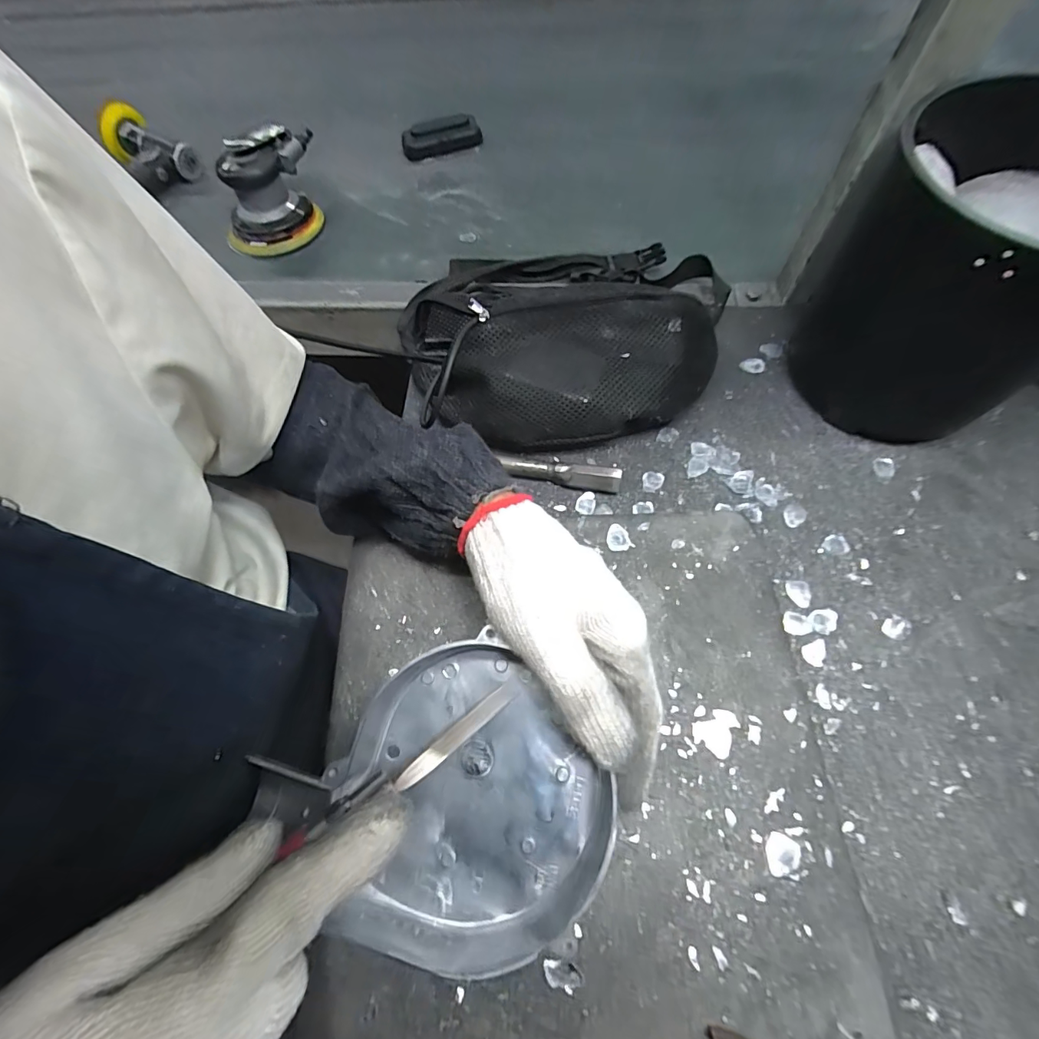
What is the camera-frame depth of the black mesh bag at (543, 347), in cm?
40.2
